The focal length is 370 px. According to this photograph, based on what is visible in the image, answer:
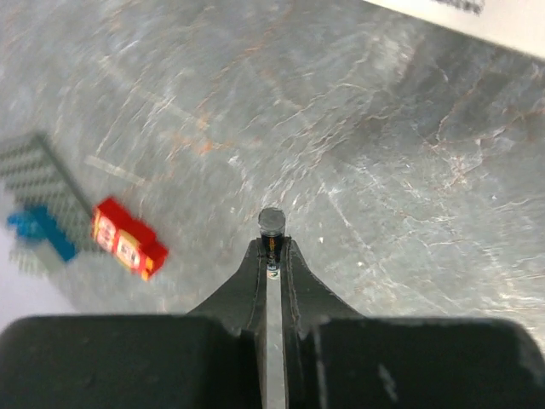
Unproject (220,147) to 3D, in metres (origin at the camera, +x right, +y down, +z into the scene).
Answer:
(-0.031, -0.033, 0.217)

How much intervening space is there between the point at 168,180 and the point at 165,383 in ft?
0.79

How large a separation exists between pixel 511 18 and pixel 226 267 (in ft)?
0.75

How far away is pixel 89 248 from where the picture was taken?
37.6 centimetres

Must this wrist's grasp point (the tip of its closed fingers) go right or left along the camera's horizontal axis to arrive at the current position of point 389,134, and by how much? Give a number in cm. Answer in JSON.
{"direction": "right", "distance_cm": 5.0}

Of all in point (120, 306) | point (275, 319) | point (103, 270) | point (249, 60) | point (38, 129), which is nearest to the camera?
point (275, 319)

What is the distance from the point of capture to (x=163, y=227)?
0.30m

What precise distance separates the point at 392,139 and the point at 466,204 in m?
0.04

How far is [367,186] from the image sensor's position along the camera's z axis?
18.0 centimetres

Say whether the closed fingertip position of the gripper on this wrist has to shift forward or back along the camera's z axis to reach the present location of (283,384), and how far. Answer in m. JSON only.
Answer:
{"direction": "back", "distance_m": 0.091}

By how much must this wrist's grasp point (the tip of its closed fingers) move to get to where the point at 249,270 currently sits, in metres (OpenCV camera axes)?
(-0.008, 0.002, -0.042)

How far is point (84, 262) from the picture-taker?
1.428 feet

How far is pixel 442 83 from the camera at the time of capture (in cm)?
13.8

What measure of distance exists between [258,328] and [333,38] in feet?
0.41

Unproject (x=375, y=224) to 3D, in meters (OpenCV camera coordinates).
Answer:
(0.053, 0.010, 0.190)

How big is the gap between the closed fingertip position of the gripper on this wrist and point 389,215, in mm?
67

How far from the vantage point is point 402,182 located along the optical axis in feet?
0.56

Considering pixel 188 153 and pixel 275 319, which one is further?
pixel 188 153

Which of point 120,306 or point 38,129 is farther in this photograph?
point 120,306

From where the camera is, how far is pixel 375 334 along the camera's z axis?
33mm

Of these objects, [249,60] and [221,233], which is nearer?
[249,60]

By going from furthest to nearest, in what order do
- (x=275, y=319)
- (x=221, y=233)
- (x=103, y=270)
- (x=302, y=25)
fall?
(x=103, y=270) → (x=221, y=233) → (x=302, y=25) → (x=275, y=319)

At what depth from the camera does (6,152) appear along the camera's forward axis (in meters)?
0.35

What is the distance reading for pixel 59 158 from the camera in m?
0.32

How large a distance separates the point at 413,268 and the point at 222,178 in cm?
12.3

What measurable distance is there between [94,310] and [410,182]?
502 mm

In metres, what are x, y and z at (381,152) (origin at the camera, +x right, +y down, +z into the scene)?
(0.050, -0.024, 0.166)
